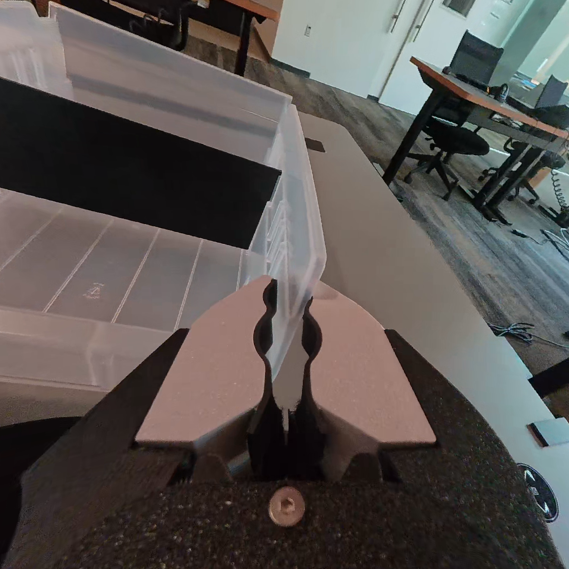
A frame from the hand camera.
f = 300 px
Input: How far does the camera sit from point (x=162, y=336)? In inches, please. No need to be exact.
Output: About 5 inches.
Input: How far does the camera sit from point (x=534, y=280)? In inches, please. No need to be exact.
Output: About 83 inches.
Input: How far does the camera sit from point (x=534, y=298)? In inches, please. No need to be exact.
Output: About 75 inches.
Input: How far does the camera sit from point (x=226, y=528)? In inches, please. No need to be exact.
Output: About 2 inches.
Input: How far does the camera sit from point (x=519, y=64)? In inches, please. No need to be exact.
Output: About 160 inches.
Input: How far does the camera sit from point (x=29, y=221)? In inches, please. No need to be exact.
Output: About 9 inches.
